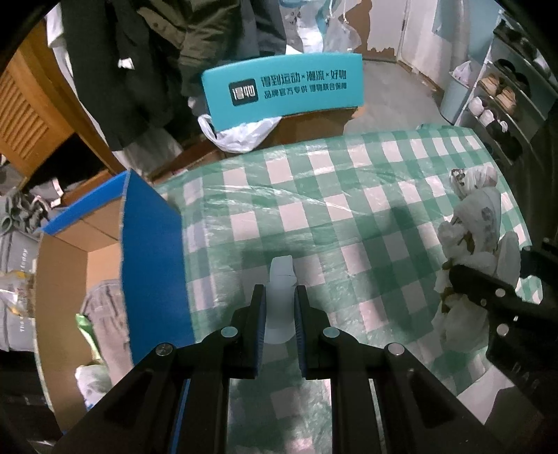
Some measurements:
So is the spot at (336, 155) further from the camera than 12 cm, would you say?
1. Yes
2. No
1. Yes
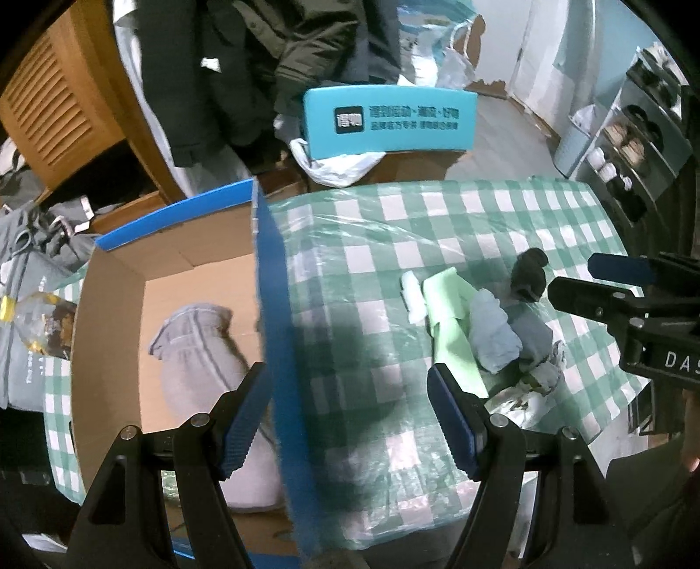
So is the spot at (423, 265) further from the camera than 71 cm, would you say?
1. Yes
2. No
2. No
